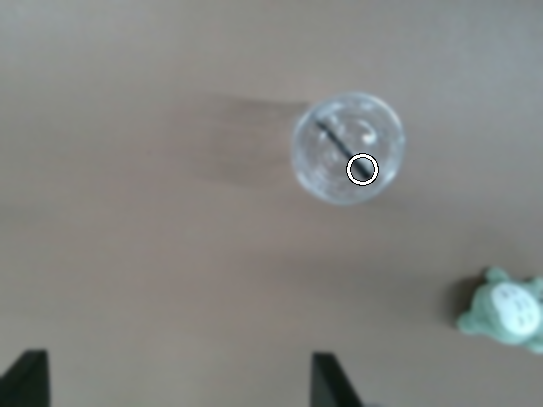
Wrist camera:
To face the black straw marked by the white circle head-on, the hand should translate 13.2 centimetres right and 6.2 centimetres up.
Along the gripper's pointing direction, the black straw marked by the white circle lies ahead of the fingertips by 20.5 centimetres.
